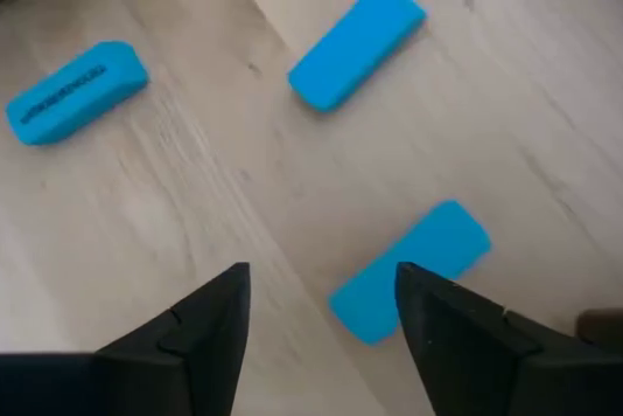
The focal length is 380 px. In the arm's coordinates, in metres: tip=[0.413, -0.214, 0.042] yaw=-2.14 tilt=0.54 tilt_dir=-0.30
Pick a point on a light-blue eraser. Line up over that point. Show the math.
Light-blue eraser: at (379, 22)
Spot straight below the gripper: (330, 276)
Error right in the picture: about 0.021 m
Error up in the picture: about 0.094 m
Picture right, in the arm's axes = (cos(yaw), sin(yaw)) = (cos(-2.14), sin(-2.14)) = (-0.539, -0.842)
Picture up, in the arm's axes = (-sin(yaw), cos(yaw)) = (0.842, -0.539)
Move = error right * picture right + error up * picture up = 0.021 * (-0.539, -0.842) + 0.094 * (0.842, -0.539) = (0.068, -0.068) m
Target = tip + move = (0.413, -0.214) + (0.068, -0.068) = (0.481, -0.282) m
Distance to move = sqrt(0.068^2 + (-0.068)^2) = 0.096 m
Lined up to begin with (within 0.02 m)? 0.096 >= 0.02, so no
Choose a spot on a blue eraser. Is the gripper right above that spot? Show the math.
Blue eraser: at (102, 77)
Spot straight below the gripper: (330, 276)
Error right in the picture: about -0.093 m
Error up in the picture: about 0.080 m
Picture right, in the arm's axes = (cos(yaw), sin(yaw)) = (cos(-2.14), sin(-2.14)) = (-0.539, -0.842)
Picture up, in the arm's axes = (-sin(yaw), cos(yaw)) = (0.842, -0.539)
Move = error right * picture right + error up * picture up = -0.093 * (-0.539, -0.842) + 0.080 * (0.842, -0.539) = (0.117, 0.035) m
Target = tip + move = (0.413, -0.214) + (0.117, 0.035) = (0.530, -0.179) m
Distance to move = sqrt(0.117^2 + 0.035^2) = 0.122 m
Lined up (within 0.02 m)? 0.122 >= 0.02, so no
